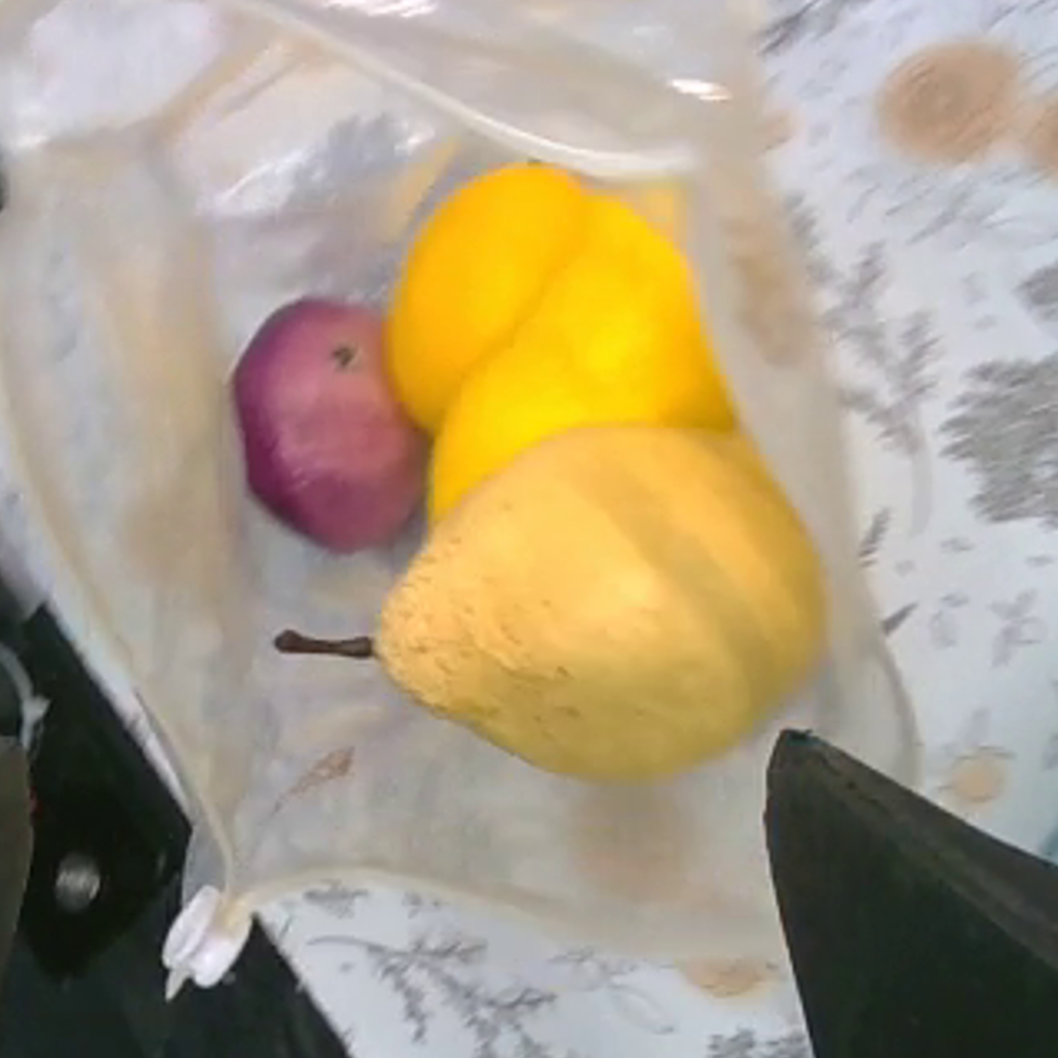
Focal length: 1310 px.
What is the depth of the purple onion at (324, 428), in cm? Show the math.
Real span ~ 7.5 cm
Edge pixels: (282, 306), (366, 547)
Span in pixels = sqrt((366 - 282)**2 + (547 - 306)**2) = 255 px
Distance from the camera = focal length * real span / span in pixels = 1310 * 7.5 / 255 = 38.5 cm
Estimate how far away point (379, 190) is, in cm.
46.5
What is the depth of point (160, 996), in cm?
45.4
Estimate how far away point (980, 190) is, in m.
0.373
